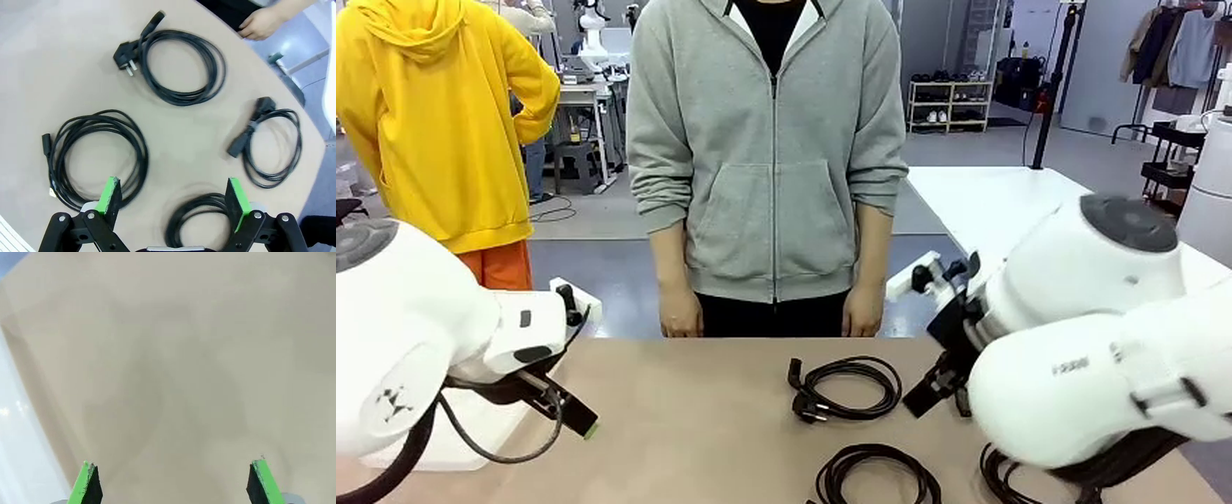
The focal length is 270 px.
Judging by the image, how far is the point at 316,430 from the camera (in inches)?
9.17

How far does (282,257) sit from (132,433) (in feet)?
0.85

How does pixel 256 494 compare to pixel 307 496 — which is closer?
pixel 256 494

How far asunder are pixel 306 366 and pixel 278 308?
0.222 feet

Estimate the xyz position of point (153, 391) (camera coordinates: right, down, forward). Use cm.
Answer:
(-1.5, 1.3, 26.4)

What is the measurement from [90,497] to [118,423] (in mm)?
147

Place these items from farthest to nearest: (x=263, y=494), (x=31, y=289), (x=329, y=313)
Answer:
1. (x=31, y=289)
2. (x=329, y=313)
3. (x=263, y=494)

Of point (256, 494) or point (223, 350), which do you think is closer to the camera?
point (256, 494)

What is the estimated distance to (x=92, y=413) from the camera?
0.27 metres

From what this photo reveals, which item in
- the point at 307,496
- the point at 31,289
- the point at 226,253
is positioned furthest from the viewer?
the point at 31,289

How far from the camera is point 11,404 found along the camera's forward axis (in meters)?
0.22

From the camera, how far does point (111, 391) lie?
10.66 inches

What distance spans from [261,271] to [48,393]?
274 mm

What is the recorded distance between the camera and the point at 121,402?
267 millimetres

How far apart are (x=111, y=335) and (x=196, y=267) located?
0.396 feet

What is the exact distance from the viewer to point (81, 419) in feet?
0.89

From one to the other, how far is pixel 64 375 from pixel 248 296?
0.22m

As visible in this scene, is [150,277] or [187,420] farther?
[150,277]

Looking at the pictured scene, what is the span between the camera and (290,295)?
26.0 centimetres

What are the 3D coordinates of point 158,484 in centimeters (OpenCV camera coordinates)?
(-1.0, 10.4, 24.7)

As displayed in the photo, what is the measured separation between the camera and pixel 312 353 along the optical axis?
0.25 meters

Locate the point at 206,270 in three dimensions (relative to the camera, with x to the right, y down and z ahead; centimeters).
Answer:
(4.2, -12.1, 27.9)

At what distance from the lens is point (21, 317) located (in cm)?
30.8
